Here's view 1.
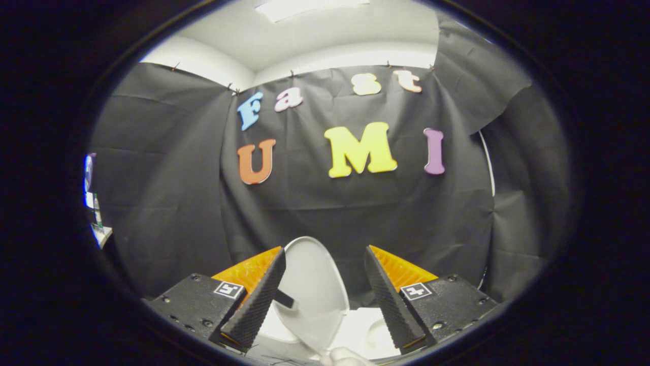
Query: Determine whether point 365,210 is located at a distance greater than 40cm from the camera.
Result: yep
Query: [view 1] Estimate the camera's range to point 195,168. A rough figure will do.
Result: roughly 79cm
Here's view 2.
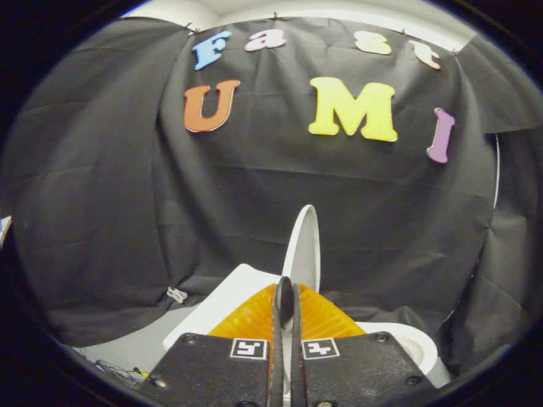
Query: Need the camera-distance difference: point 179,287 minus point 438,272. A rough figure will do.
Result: roughly 53cm
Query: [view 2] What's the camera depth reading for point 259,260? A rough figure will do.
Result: roughly 108cm
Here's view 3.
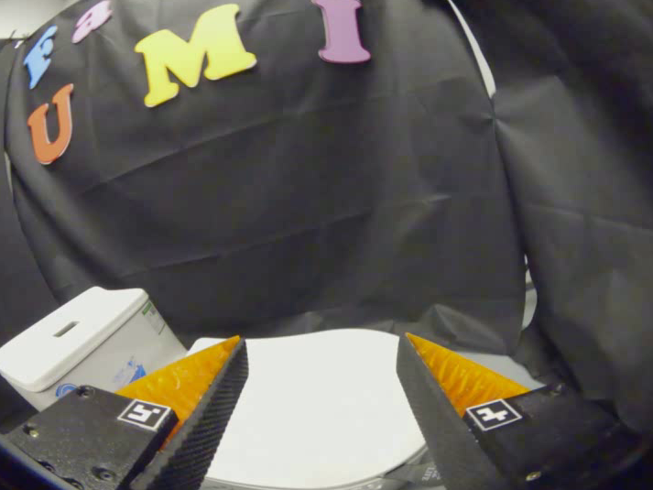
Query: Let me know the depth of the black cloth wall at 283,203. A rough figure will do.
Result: roughly 92cm
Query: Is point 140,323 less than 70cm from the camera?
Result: yep
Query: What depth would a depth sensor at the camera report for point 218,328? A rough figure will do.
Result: roughly 112cm
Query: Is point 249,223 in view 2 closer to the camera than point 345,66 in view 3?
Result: nope
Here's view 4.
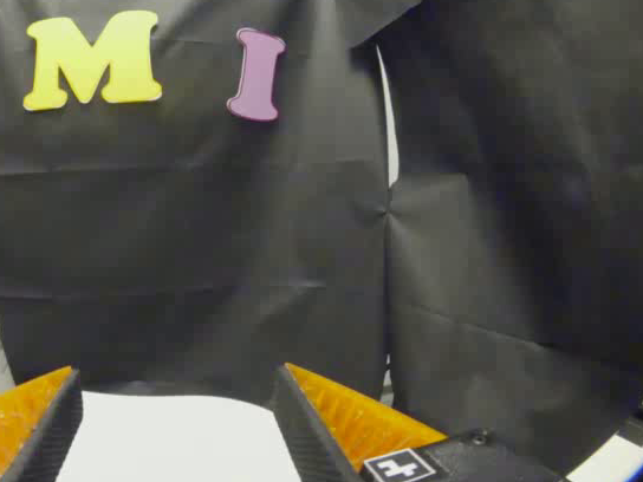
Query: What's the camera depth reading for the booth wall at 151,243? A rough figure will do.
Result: roughly 97cm
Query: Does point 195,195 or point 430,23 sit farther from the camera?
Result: point 195,195
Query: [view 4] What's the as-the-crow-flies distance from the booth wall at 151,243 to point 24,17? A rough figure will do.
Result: roughly 90cm
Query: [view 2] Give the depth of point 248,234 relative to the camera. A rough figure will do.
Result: roughly 105cm
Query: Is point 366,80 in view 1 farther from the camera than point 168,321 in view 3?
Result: nope
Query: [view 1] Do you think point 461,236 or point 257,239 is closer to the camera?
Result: point 461,236
